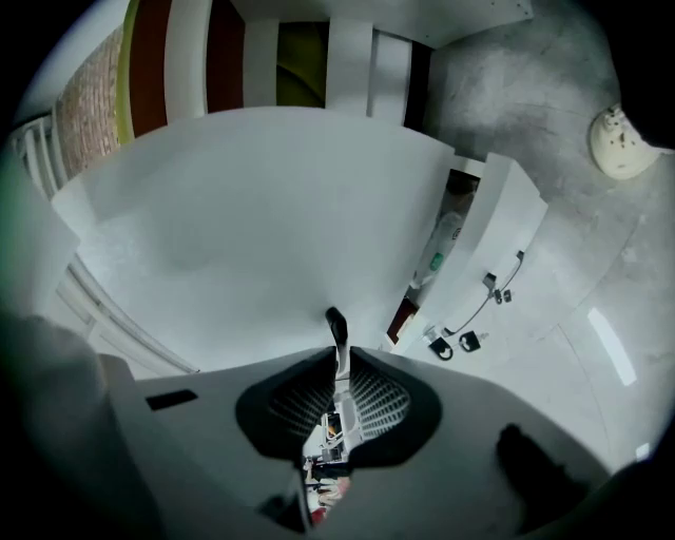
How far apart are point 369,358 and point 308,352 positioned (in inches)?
1.52

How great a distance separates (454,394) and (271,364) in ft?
0.281

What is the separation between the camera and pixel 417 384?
0.058m

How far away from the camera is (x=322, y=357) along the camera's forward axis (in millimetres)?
89

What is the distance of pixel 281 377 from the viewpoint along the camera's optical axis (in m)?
0.061

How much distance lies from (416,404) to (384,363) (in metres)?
0.034

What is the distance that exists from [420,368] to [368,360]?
0.094ft

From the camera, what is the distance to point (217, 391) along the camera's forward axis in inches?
1.70

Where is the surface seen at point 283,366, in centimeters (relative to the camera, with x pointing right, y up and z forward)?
(-3.0, -4.9, 7.1)

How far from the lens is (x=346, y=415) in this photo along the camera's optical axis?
2.609 ft

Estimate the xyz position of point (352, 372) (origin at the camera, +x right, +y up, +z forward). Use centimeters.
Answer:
(0.7, -7.0, 9.7)

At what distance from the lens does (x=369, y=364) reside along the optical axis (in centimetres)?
7.9

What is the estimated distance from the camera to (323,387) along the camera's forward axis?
0.089 m

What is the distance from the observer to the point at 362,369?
87 millimetres

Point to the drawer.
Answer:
(447, 234)
